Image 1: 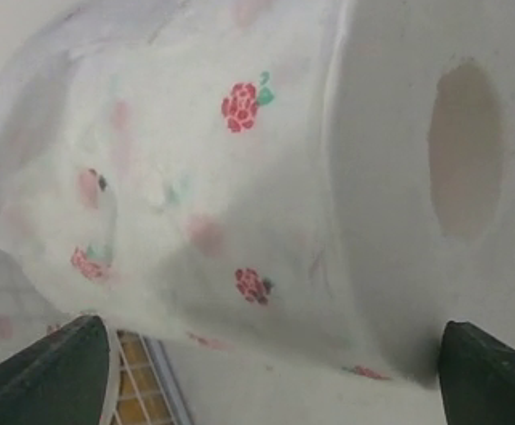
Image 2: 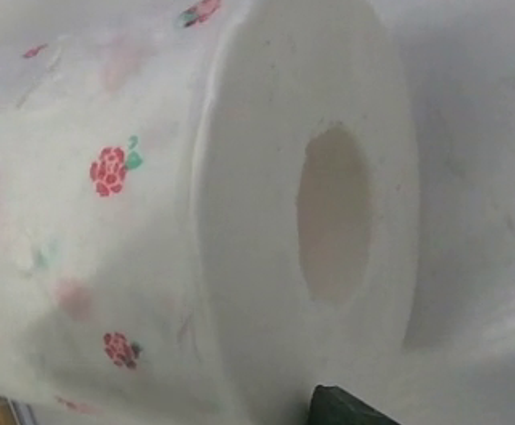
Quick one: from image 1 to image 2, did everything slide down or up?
down
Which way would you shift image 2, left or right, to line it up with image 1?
right
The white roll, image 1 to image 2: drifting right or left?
left
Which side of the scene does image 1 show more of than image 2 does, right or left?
left
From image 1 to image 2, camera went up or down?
up
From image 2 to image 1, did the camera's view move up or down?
down
